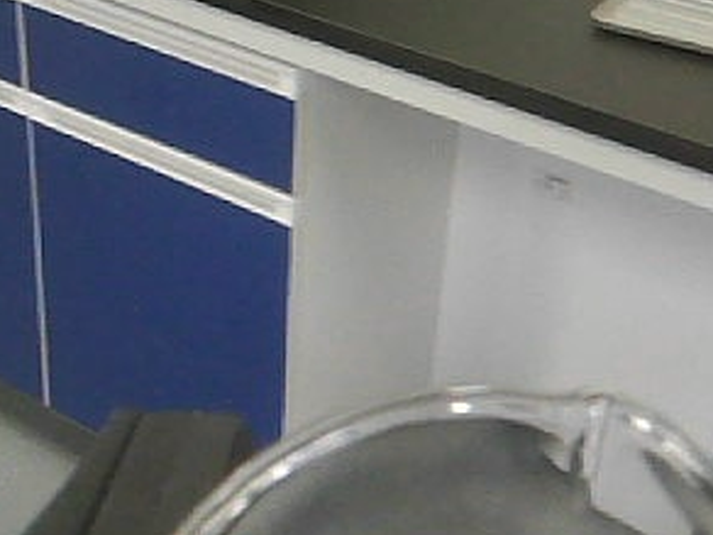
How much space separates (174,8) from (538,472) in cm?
118.5

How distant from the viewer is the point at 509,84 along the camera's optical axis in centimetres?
102.7

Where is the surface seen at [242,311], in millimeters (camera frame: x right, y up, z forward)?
(-126, -49, 1384)

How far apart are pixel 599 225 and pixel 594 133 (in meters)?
0.474

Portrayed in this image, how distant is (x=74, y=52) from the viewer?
1.378m

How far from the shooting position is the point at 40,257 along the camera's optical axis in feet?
5.148

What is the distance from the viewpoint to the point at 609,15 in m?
1.168

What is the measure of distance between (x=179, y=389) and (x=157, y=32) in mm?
448

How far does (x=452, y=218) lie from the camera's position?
158.6 cm

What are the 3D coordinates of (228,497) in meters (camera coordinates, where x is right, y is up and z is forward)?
(-0.010, -0.018, 0.100)

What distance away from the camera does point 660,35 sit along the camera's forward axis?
1131 mm

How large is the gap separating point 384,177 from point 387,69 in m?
0.310

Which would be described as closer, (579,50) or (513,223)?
(579,50)

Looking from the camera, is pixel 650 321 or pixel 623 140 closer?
pixel 623 140

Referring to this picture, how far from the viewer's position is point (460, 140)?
152.5 centimetres

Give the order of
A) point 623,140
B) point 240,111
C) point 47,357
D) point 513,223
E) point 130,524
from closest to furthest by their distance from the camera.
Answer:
point 130,524
point 623,140
point 240,111
point 513,223
point 47,357

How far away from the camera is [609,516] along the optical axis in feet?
0.335

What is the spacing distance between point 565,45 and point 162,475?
104.5 centimetres

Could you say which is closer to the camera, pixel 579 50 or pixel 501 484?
pixel 501 484

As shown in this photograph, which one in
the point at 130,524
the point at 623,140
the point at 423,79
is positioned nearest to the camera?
the point at 130,524

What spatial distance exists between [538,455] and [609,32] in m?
1.098

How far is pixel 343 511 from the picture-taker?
0.102 metres

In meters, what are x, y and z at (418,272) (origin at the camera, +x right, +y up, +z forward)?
(0.081, -0.007, 1.568)
